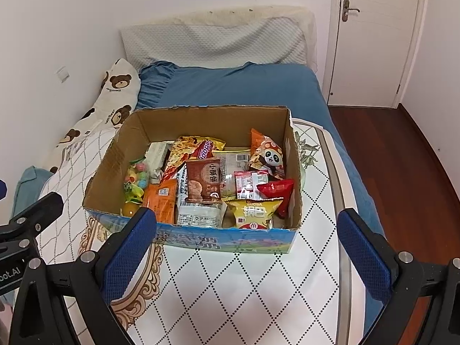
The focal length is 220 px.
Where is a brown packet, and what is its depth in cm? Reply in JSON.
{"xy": [204, 173], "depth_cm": 35.9}
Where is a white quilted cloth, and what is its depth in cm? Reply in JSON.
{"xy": [206, 309], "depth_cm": 23.9}
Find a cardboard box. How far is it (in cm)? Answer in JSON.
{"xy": [230, 123], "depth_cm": 40.3}
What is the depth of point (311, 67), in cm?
146.8
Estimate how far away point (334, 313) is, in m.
0.210
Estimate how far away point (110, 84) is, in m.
1.123
